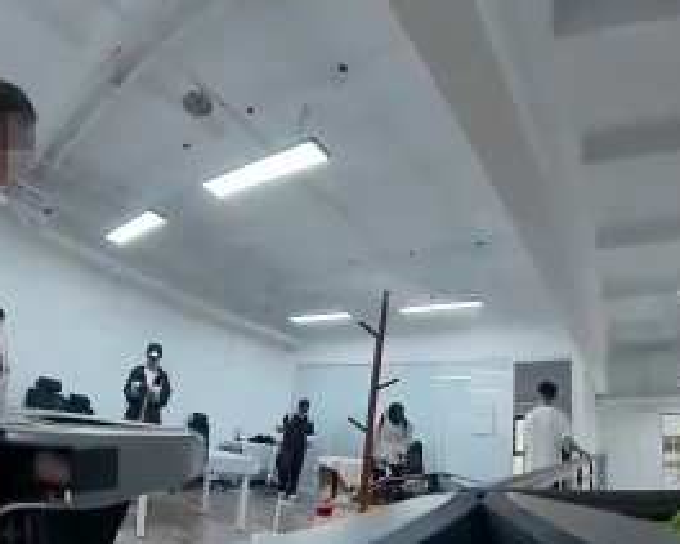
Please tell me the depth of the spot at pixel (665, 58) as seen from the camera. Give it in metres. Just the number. 2.02
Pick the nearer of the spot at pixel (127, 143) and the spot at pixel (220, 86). spot at pixel (220, 86)
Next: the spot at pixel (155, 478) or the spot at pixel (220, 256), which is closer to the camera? spot at pixel (155, 478)
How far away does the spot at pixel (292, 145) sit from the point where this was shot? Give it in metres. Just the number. 2.75
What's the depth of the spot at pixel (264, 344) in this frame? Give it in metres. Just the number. 7.58
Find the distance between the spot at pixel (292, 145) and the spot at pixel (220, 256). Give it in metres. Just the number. 4.39
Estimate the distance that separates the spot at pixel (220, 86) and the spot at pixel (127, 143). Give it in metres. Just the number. 1.65
